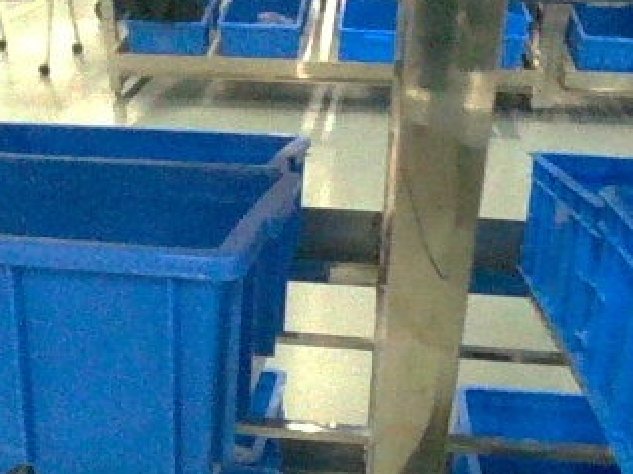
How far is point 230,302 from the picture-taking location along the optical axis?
1.660 ft

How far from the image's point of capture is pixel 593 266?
74.5cm

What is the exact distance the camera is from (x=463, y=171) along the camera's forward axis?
352 mm

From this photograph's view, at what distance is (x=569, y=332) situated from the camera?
2.679ft

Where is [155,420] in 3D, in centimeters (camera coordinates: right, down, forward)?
(-10.3, 11.8, 51.0)

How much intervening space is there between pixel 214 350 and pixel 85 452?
0.387 ft

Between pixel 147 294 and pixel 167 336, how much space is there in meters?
0.028

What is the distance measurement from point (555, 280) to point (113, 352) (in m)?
0.559

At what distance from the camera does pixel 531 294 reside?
102.3 cm

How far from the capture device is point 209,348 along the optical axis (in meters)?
0.496

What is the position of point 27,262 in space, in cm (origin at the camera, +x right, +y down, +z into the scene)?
(-17.1, 1.5, 47.9)

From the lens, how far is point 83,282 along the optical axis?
0.488m

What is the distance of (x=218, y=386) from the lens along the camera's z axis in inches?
20.26

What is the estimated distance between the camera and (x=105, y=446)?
0.521 meters

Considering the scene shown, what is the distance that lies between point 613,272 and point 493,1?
0.385 metres

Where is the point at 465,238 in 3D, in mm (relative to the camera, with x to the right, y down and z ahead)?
(66, 1, 363)
